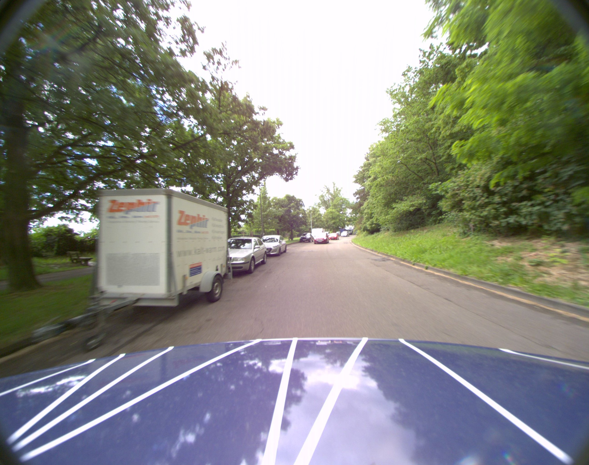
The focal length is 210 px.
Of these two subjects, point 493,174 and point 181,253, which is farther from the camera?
point 493,174

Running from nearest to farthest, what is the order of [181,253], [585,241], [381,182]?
[181,253], [585,241], [381,182]

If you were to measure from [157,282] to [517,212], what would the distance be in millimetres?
10397

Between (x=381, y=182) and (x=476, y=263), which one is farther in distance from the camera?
(x=381, y=182)

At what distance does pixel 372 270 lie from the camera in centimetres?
882

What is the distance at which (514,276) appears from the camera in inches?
210

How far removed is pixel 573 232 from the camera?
18.8ft

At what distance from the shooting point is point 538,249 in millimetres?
6144

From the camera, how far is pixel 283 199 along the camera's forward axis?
98.1ft

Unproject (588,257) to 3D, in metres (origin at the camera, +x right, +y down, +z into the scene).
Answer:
(6.82, 0.52, 4.81)

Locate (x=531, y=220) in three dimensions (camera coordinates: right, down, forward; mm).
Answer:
(7748, -458, 6792)

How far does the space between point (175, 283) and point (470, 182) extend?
10.4 meters

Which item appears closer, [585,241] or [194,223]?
[194,223]

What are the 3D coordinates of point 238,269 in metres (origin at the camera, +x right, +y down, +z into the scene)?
(-2.08, 1.24, 7.49)

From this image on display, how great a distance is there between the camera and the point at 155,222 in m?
3.54

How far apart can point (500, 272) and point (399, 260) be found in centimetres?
453

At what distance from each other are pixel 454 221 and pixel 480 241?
4.72 meters

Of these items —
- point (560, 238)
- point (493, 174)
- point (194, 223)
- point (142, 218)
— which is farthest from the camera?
point (493, 174)

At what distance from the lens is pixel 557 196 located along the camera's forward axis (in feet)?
19.2

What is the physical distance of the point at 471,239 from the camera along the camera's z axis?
9.34 metres

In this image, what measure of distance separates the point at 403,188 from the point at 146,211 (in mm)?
21989

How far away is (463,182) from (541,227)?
9.80ft

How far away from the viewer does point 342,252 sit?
1742 cm
